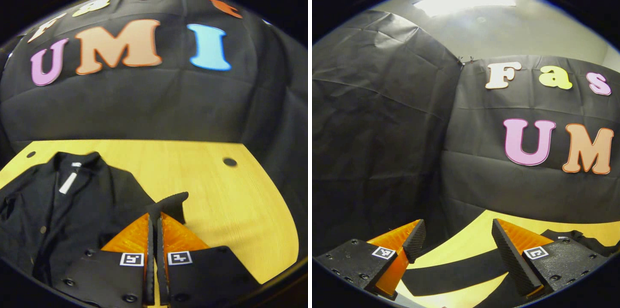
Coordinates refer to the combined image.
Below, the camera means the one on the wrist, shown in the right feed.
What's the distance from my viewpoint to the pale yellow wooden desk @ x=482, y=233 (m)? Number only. 0.468
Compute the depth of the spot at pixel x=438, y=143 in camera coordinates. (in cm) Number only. 85.8
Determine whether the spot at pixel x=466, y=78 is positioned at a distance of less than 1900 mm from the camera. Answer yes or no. Yes.
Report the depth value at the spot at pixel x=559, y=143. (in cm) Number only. 61.2
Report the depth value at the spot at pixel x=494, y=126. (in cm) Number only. 82.6
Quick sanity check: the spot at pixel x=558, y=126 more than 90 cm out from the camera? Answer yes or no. No.
